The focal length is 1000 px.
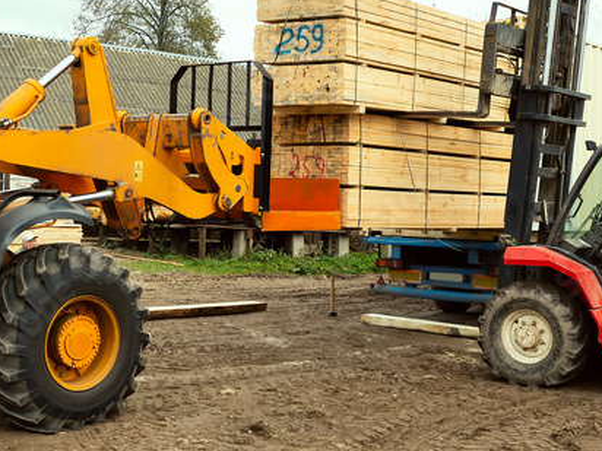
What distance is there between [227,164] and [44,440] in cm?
247

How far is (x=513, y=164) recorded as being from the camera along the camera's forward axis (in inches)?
365

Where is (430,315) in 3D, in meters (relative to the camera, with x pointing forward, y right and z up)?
(12.49, 1.55, -1.09)

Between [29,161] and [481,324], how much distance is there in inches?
157

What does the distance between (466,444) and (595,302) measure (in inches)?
82.5

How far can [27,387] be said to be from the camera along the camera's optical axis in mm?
5823

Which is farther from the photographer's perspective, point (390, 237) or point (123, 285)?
point (390, 237)

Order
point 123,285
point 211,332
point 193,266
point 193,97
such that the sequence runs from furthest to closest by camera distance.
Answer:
1. point 193,266
2. point 211,332
3. point 193,97
4. point 123,285

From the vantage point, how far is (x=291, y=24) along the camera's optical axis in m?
9.25

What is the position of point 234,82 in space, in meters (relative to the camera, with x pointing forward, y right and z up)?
(14.08, -0.94, 2.02)

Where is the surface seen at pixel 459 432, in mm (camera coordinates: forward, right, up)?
(6626, 1001, -1321)

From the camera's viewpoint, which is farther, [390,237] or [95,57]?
[390,237]

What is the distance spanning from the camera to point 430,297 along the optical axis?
1108 cm

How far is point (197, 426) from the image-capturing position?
638cm

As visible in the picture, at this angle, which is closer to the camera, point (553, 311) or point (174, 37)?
point (553, 311)

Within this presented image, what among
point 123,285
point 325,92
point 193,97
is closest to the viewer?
point 123,285

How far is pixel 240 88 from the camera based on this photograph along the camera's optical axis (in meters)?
13.9

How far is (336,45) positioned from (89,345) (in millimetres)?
3888

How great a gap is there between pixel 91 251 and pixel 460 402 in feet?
9.83

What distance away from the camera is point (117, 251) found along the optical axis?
64.4 ft

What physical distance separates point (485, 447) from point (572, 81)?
4.42 meters

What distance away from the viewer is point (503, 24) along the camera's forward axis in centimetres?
902

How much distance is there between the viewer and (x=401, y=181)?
9906mm
